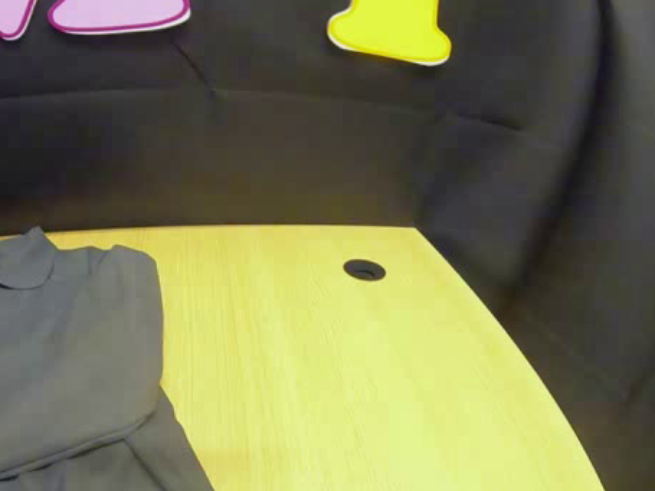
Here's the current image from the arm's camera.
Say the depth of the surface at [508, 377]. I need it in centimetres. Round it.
About 41 cm.
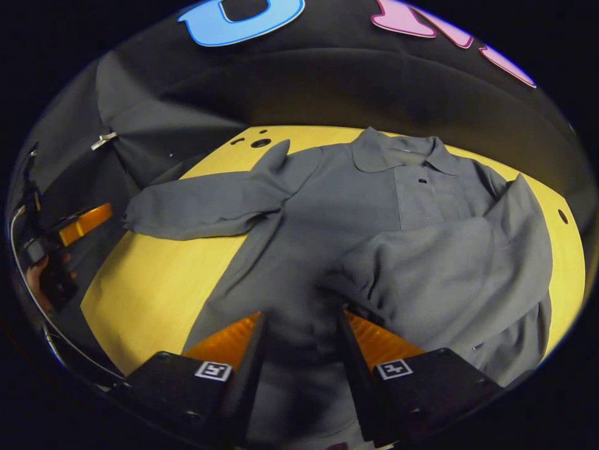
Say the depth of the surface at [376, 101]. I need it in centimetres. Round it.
About 35 cm.
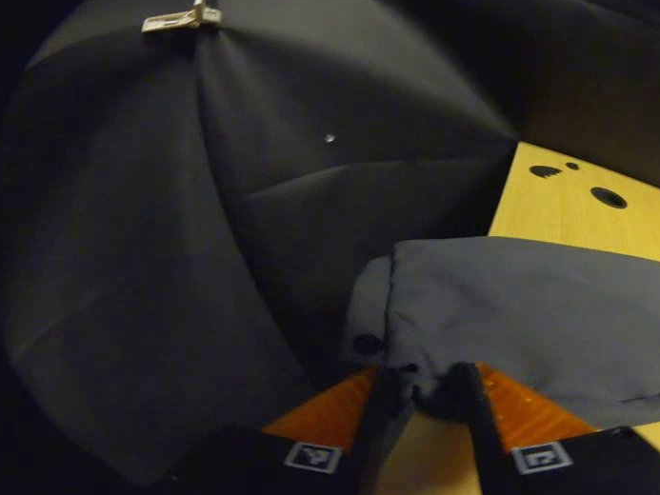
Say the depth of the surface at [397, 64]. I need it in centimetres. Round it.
About 34 cm.
